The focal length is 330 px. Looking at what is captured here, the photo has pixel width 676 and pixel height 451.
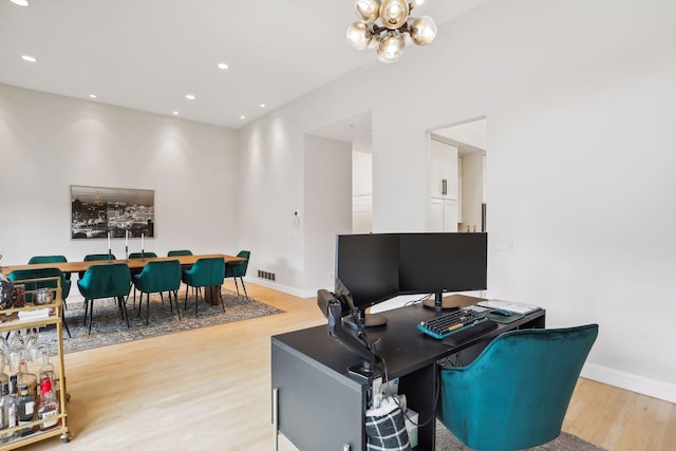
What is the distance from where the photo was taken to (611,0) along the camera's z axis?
261cm

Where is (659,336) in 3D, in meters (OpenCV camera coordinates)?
(2.36, 0.81, 2.44)

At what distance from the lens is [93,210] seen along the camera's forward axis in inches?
241

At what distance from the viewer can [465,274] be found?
213 centimetres

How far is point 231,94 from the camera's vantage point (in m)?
5.75

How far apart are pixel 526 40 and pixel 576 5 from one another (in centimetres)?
40

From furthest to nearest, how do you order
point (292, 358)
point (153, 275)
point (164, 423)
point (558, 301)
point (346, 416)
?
point (153, 275), point (558, 301), point (164, 423), point (292, 358), point (346, 416)

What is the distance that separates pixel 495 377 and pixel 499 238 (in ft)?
7.47

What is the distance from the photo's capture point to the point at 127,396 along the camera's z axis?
2.52 m

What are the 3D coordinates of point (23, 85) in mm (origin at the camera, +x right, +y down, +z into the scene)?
(-5048, -2257, 5332)

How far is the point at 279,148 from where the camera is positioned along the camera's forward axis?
6.44m

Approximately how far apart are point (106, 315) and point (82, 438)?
3.22m

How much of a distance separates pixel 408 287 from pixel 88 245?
6459 mm

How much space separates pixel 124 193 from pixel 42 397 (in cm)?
527

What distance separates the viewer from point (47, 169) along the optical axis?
18.6ft

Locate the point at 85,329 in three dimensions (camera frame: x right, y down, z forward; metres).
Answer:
(-3.14, 1.29, 4.12)

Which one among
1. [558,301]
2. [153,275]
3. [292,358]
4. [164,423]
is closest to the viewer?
[292,358]

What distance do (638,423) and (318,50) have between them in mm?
4681

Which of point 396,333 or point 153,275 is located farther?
point 153,275

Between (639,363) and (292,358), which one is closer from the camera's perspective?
(292,358)

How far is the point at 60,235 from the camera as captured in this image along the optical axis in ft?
19.1

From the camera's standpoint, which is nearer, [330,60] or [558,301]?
[558,301]

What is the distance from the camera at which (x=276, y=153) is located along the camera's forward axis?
654cm
